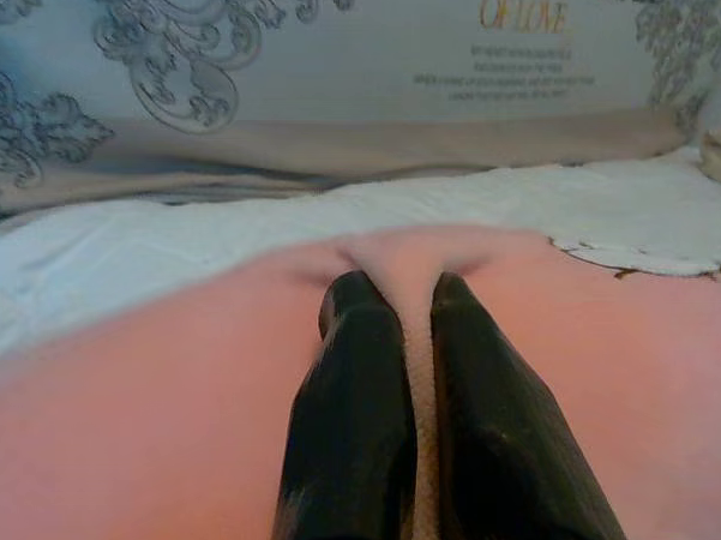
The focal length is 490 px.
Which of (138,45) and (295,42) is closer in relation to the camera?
(138,45)

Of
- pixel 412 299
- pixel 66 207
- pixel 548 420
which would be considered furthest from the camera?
pixel 66 207

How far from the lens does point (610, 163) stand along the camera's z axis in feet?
2.90

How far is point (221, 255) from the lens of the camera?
44.7cm

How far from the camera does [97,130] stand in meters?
0.46

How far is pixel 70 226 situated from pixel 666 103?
42.01 inches

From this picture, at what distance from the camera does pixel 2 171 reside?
43.9 centimetres

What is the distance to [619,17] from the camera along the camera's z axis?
789 millimetres

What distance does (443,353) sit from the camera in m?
0.07

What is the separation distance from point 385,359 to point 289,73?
0.53 m

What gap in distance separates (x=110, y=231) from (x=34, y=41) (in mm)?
166

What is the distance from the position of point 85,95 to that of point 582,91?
753 mm

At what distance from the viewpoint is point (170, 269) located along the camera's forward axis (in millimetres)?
419

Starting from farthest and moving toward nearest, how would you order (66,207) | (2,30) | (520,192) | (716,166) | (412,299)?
(716,166) > (520,192) > (66,207) > (2,30) > (412,299)

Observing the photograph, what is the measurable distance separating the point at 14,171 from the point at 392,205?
38.1 centimetres

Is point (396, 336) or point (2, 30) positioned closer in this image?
point (396, 336)

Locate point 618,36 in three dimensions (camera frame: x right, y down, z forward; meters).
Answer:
(0.433, -0.392, 0.811)

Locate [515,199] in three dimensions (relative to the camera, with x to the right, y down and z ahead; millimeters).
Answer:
(215, -97, 676)

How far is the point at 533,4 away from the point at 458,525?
0.77 m

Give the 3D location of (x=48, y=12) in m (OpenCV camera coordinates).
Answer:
(-0.258, -0.213, 0.403)

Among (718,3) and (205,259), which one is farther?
(718,3)

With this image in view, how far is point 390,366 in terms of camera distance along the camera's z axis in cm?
6.5

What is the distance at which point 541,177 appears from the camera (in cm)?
76.7
